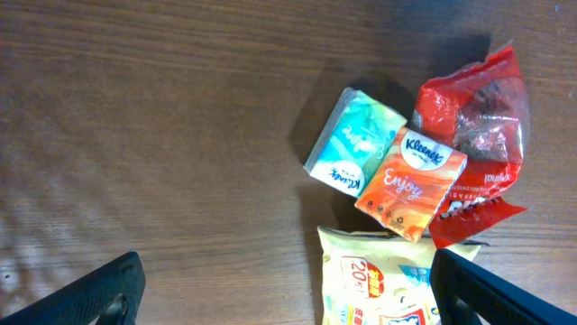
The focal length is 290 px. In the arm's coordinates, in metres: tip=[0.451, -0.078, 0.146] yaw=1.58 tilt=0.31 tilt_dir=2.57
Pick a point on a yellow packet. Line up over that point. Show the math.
Yellow packet: at (377, 292)
Spot straight below the gripper: (256, 166)
Offset right in the picture ≈ 0.092 m
Offset up in the picture ≈ -0.097 m
Picture right, in the arm's axes = (cos(yaw), sin(yaw)) = (cos(1.58), sin(1.58)) = (-0.009, 1.000)
Picture up, in the arm's axes = (-sin(yaw), cos(yaw)) = (-1.000, -0.009)
Move = offset right * picture right + offset up * picture up = 0.092 * (-0.009, 1.000) + (-0.097) * (-1.000, -0.009) = (0.096, 0.093) m
New position = tip + move = (0.451, -0.078) + (0.096, 0.093) = (0.547, 0.015) m
Distance to move = sqrt(0.096^2 + 0.093^2) = 0.134 m
Already lined up (within 0.02 m)? 0.134 >= 0.02, so no
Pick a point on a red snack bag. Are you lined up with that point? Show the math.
Red snack bag: at (471, 111)
Spot straight below the gripper: (256, 166)
Offset right in the picture ≈ 0.156 m
Offset up in the picture ≈ 0.048 m
Picture right, in the arm's axes = (cos(yaw), sin(yaw)) = (cos(1.58), sin(1.58)) = (-0.009, 1.000)
Picture up, in the arm's axes = (-sin(yaw), cos(yaw)) = (-1.000, -0.009)
Move = offset right * picture right + offset up * picture up = 0.156 * (-0.009, 1.000) + 0.048 * (-1.000, -0.009) = (-0.049, 0.156) m
New position = tip + move = (0.451, -0.078) + (-0.049, 0.156) = (0.402, 0.078) m
Distance to move = sqrt((-0.049)^2 + 0.156^2) = 0.164 m
Lined up (within 0.02 m)? 0.164 >= 0.02, so no
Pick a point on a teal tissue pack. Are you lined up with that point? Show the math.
Teal tissue pack: at (365, 123)
Spot straight below the gripper: (256, 166)
Offset right in the picture ≈ 0.081 m
Offset up in the picture ≈ 0.038 m
Picture right, in the arm's axes = (cos(yaw), sin(yaw)) = (cos(1.58), sin(1.58)) = (-0.009, 1.000)
Picture up, in the arm's axes = (-sin(yaw), cos(yaw)) = (-1.000, -0.009)
Move = offset right * picture right + offset up * picture up = 0.081 * (-0.009, 1.000) + 0.038 * (-1.000, -0.009) = (-0.039, 0.081) m
New position = tip + move = (0.451, -0.078) + (-0.039, 0.081) = (0.412, 0.003) m
Distance to move = sqrt((-0.039)^2 + 0.081^2) = 0.090 m
Lined up (within 0.02 m)? 0.090 >= 0.02, so no
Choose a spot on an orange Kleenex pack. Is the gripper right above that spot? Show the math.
Orange Kleenex pack: at (403, 195)
Spot straight below the gripper: (256, 166)
Offset right in the picture ≈ 0.106 m
Offset up in the picture ≈ -0.014 m
Picture right, in the arm's axes = (cos(yaw), sin(yaw)) = (cos(1.58), sin(1.58)) = (-0.009, 1.000)
Picture up, in the arm's axes = (-sin(yaw), cos(yaw)) = (-1.000, -0.009)
Move = offset right * picture right + offset up * picture up = 0.106 * (-0.009, 1.000) + (-0.014) * (-1.000, -0.009) = (0.013, 0.106) m
New position = tip + move = (0.451, -0.078) + (0.013, 0.106) = (0.464, 0.028) m
Distance to move = sqrt(0.013^2 + 0.106^2) = 0.107 m
Lined up (within 0.02 m)? 0.107 >= 0.02, so no
